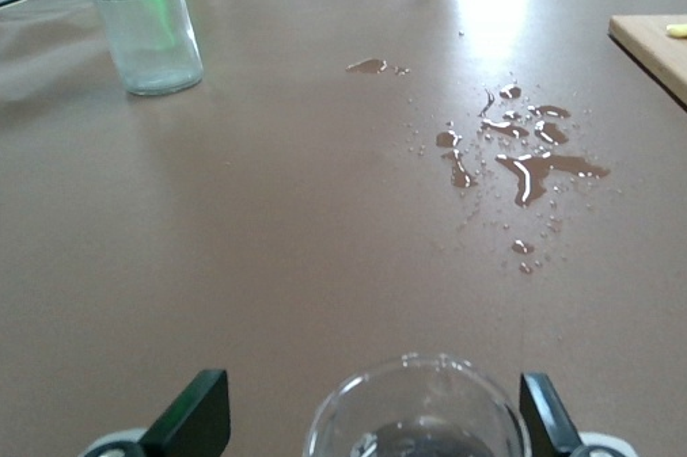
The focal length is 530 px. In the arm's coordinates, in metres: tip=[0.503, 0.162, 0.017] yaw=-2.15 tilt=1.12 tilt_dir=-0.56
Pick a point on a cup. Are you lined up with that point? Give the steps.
Cup: at (417, 449)
Going straight down, the gripper lands at: (379, 386)
Error right in the image ≈ 0.011 m
Error up in the image ≈ -0.017 m
Image right, in the arm's axes = (cos(yaw), sin(yaw)) = (cos(-2.15), sin(-2.15)) = (-0.547, -0.837)
Image up, in the arm's axes = (-sin(yaw), cos(yaw)) = (0.837, -0.547)
Move = error right × image right + error up × image up = 0.011 × (-0.547, -0.837) + (-0.017) × (0.837, -0.547) = (-0.020, 0.000) m
Goal = tip + move = (0.503, 0.162) + (-0.020, 0.000) = (0.483, 0.162) m
Distance to move = √((-0.020)² + 0.000²) = 0.02000 m
Lined up (within 0.02 m)? 0.02000 ≥ 0.02, so no
